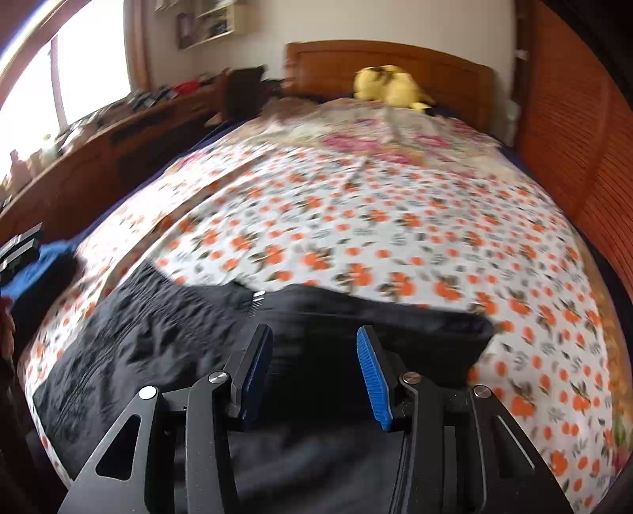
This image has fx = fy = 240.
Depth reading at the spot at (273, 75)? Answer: 1.361 m
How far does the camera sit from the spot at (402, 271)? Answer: 0.361 m
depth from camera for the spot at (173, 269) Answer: 0.354 m
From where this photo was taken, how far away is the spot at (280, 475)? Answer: 0.155 m
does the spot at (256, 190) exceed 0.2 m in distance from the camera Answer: yes
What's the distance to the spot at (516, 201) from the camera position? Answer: 0.503 m
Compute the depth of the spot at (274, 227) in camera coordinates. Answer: 0.440 m
